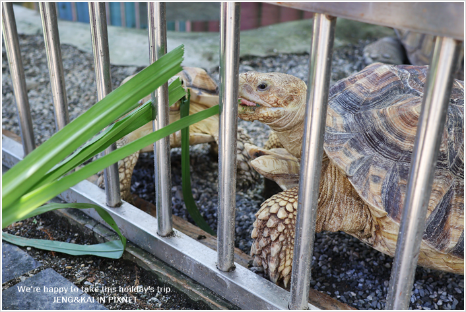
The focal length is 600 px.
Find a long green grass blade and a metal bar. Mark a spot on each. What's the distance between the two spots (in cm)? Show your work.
Long green grass blade: pixel (111, 136), depth ≈ 83.7 cm
Metal bar: pixel (311, 156), depth ≈ 80.3 cm
Difference across the image ≈ 27.5 cm
Depth difference = 83.7 - 80.3 = 3.4 cm
Total distance = √(difference across the image² + depth difference²) = √(27.5² + 3.4²) = 27.7 cm
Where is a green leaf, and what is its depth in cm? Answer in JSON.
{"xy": [93, 169], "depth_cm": 76.7}
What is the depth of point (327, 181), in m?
1.121
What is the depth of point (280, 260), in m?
1.049
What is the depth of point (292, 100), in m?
1.097
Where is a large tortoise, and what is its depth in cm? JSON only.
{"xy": [357, 164], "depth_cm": 103.5}
